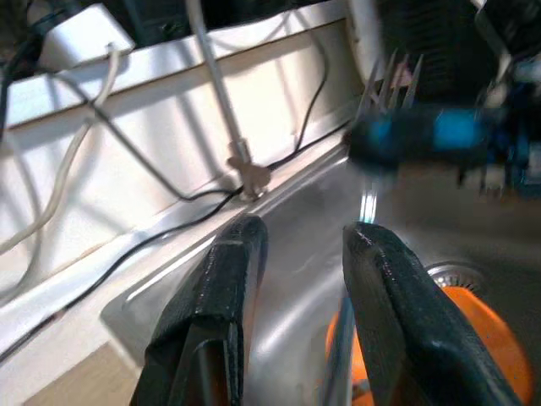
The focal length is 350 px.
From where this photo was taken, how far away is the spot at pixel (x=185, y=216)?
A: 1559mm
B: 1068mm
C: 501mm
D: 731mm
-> C
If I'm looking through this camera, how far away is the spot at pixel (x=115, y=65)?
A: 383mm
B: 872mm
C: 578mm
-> A
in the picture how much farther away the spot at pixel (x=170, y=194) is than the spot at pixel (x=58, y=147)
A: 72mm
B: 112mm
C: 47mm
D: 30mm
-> B
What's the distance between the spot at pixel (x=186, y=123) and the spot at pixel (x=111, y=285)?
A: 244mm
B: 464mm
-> A
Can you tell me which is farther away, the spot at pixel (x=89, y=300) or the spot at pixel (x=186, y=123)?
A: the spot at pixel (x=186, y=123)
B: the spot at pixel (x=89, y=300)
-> A
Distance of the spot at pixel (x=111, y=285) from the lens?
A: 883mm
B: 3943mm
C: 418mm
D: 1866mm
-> C
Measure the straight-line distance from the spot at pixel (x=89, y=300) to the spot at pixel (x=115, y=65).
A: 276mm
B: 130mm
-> A
